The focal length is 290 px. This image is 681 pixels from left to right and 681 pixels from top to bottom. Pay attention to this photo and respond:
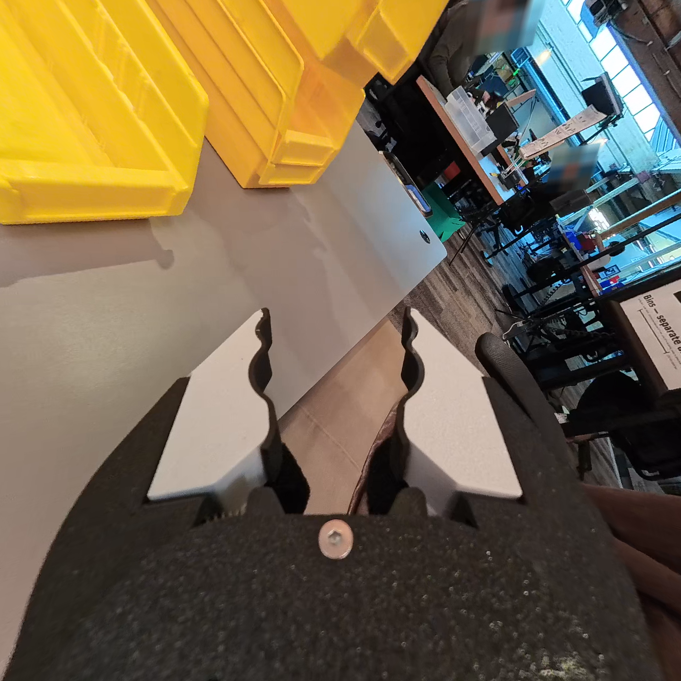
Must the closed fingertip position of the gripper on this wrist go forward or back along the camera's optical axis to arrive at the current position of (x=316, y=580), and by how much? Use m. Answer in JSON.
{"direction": "back", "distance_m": 0.108}

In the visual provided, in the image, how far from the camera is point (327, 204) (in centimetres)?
40.7

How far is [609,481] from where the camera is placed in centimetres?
299.2

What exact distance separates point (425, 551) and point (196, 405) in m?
0.066

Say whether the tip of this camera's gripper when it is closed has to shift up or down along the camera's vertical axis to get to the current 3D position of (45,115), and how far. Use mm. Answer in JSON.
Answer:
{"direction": "up", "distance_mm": 144}

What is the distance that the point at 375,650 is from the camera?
0.038 m

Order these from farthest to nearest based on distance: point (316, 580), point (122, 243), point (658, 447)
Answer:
1. point (658, 447)
2. point (122, 243)
3. point (316, 580)

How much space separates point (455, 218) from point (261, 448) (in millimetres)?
2652

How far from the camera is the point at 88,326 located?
16.7 cm

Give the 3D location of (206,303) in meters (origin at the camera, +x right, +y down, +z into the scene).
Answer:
(-0.103, -0.029, 0.221)

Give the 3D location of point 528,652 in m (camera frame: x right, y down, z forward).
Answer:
(0.025, 0.042, 0.038)

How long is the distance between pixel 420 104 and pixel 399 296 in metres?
1.894

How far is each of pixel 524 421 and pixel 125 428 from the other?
0.188 m

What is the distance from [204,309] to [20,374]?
0.103m

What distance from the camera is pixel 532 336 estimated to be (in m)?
3.236

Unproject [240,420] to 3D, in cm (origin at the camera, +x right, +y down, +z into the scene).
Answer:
(-2.7, 2.1, 7.6)

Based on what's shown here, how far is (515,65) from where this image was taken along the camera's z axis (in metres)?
4.611

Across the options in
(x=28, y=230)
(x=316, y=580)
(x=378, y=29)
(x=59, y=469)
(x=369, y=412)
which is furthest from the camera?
(x=369, y=412)

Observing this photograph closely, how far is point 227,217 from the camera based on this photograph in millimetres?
273

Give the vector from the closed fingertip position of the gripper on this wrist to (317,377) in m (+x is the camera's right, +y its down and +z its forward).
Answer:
(-0.021, 0.048, 0.108)

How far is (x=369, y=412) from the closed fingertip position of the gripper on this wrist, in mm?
205

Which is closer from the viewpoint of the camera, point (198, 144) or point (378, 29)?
point (198, 144)

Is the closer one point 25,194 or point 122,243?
point 25,194

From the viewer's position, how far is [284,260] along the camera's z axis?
0.299 m

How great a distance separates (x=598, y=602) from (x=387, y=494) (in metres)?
0.238

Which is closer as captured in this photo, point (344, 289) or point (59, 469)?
point (59, 469)

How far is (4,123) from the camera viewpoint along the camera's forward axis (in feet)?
0.597
